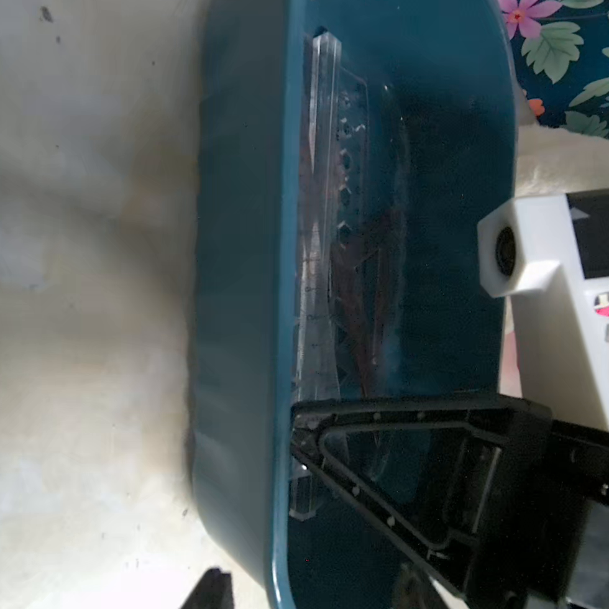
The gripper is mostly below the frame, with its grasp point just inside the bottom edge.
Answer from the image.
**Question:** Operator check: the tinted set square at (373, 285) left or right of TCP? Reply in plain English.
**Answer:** My answer: right.

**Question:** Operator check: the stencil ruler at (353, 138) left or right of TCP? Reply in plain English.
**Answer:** My answer: right.

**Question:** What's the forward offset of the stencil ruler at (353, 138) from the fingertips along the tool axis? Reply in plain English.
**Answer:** 179 millimeters more.

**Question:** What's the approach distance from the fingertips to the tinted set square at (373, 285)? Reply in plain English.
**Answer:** 166 millimeters from the fingertips.

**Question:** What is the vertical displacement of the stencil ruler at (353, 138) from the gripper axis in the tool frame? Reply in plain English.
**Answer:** Target offset 83 millimeters up.

